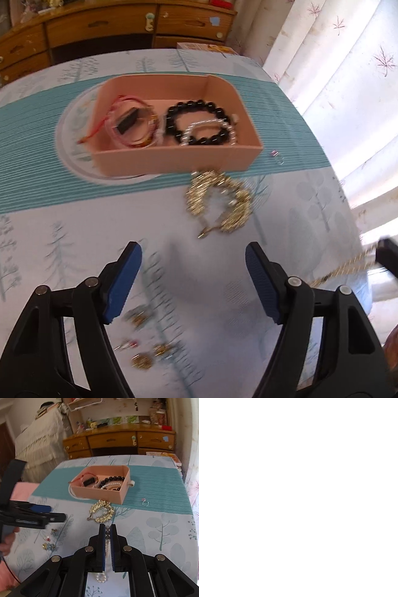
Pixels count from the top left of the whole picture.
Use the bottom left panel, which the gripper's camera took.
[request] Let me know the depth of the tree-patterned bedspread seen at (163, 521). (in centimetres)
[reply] Approximately 21.0 cm.
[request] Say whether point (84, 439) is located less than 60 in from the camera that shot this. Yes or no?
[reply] Yes.
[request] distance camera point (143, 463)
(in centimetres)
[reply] Approximately 40.4 cm.
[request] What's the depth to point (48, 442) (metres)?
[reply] Approximately 1.091 m.
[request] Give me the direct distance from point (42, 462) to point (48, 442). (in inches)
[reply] Approximately 13.1 in.
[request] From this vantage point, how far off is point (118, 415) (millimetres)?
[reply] Approximately 1085 mm.
